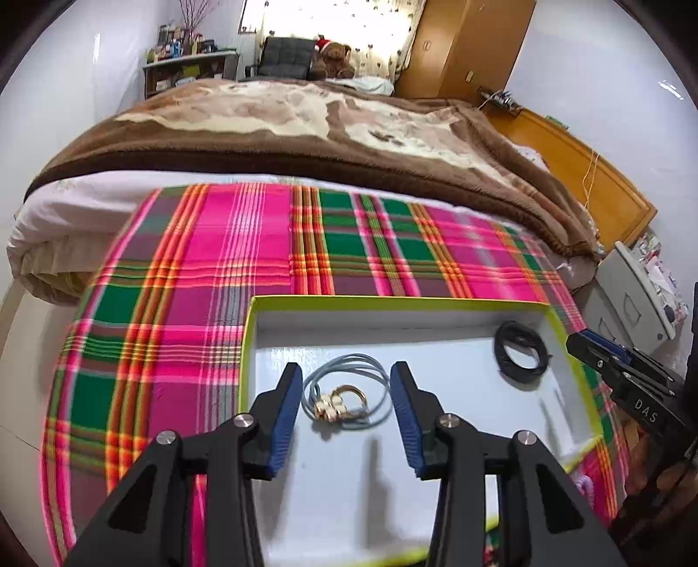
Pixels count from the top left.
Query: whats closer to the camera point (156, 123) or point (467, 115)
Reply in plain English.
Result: Point (156, 123) is closer.
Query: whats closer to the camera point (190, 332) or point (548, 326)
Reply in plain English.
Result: Point (190, 332) is closer.
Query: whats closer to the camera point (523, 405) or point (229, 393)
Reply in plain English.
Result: Point (229, 393) is closer.
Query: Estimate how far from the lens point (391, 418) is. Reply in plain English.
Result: 15 centimeters or so.
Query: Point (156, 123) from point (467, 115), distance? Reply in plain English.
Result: That's roughly 159 centimeters.
